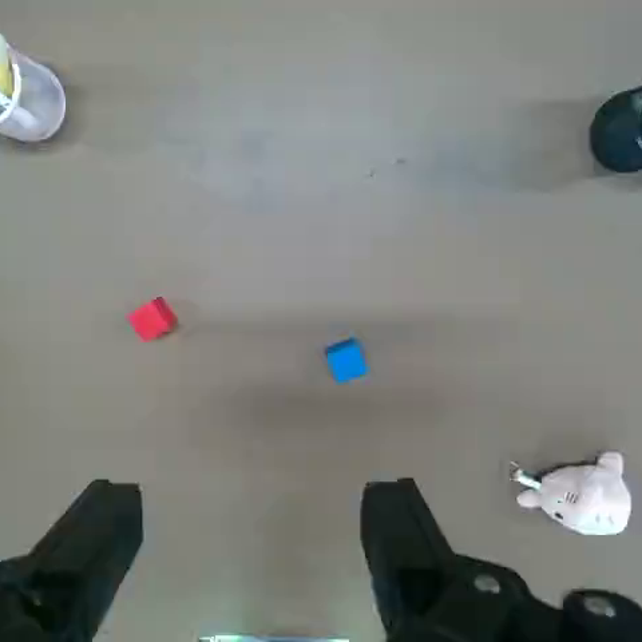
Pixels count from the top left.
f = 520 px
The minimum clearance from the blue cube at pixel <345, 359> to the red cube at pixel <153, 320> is 16.9 cm.
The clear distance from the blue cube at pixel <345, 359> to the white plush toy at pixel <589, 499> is 21.1 cm.
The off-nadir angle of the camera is 11 deg.
